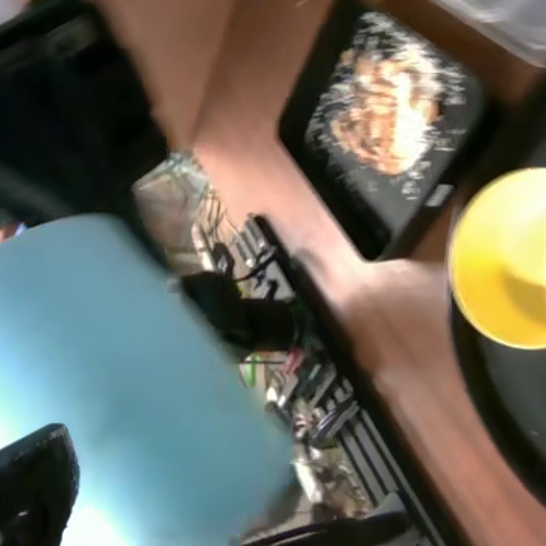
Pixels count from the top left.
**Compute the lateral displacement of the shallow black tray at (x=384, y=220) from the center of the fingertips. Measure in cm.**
7.6 cm to the right, more or less.

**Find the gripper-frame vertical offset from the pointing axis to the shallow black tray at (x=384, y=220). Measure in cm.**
The gripper should go 9.2 cm down.

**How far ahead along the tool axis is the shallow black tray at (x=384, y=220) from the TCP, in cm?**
41.5 cm.

